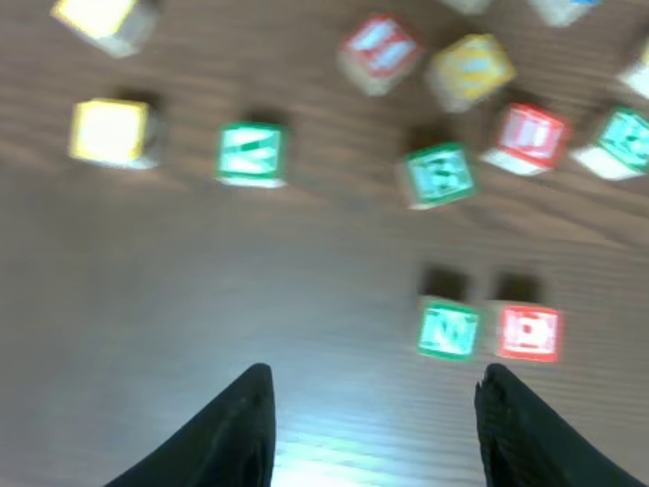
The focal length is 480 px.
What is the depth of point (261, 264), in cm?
28.6
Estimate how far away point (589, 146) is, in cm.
28.9
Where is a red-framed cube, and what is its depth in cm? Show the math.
Pixel: (532, 322)
Edges: (523, 360), (529, 304)
Apparent size = √((529 - 523)² + (360 - 304)²) = 56 px
Real size ≈ 3.1 cm
Distance = focal length · real size / apparent size = 480 · 3.1 / 56 = 26.6 cm
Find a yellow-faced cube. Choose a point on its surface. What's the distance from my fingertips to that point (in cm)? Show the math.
Where the fingertips would meet: at (368, 391), depth ≈ 9.5 cm
Yellow-faced cube: at (112, 125), depth ≈ 25.4 cm
Forward = object depth - fingertip depth = 25.4 - 9.5 = 15.9 cm
Right of the fingertips ≈ -13.8 cm
Down from the fingertips ≈ -8.5 cm
Total distance = √(forward² + right² + down²) = √(15.9² + (-13.8)² + (-8.5)²) = 22.7 cm
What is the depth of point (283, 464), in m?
0.282
